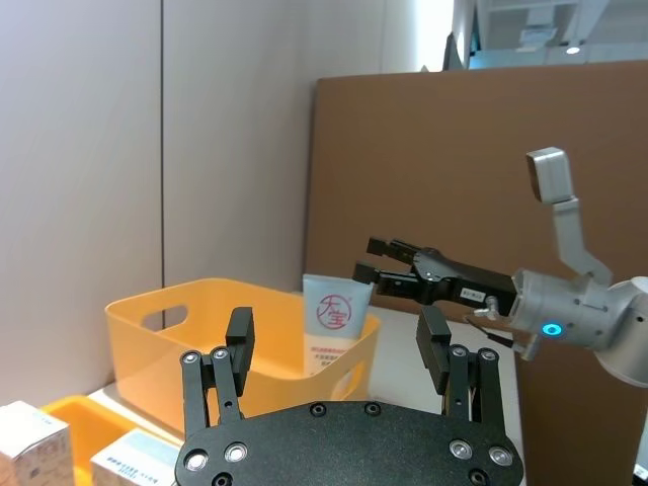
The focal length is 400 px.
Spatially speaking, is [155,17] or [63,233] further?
[155,17]

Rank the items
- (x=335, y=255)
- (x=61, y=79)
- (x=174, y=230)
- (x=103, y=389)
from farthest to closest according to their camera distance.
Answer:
1. (x=335, y=255)
2. (x=174, y=230)
3. (x=103, y=389)
4. (x=61, y=79)

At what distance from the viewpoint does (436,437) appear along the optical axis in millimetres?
121

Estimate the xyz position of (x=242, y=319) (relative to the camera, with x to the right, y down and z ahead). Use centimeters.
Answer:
(-3.5, 3.2, 17.4)

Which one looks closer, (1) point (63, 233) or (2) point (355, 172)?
(1) point (63, 233)

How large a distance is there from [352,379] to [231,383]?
33.6 centimetres

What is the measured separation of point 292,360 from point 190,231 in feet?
0.838

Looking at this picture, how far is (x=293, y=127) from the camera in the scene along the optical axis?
0.866 metres

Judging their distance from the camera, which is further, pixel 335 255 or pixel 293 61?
pixel 335 255

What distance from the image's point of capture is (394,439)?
12.2cm

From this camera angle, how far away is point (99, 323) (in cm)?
49.9

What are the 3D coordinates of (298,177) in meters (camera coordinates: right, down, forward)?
(-0.057, -0.155, 0.918)

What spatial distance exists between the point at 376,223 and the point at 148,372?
0.583 meters

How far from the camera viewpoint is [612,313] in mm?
338

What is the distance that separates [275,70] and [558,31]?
124.64 inches

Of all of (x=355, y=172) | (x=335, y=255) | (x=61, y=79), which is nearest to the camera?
(x=61, y=79)

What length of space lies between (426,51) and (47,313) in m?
1.887

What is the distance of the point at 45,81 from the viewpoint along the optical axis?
0.401m

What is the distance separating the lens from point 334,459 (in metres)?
0.117

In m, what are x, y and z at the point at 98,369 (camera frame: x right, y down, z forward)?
(-0.286, 0.158, 0.505)

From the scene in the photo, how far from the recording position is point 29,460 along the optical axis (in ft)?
0.853

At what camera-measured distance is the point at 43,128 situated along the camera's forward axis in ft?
1.329

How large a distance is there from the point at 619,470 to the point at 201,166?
0.907 m
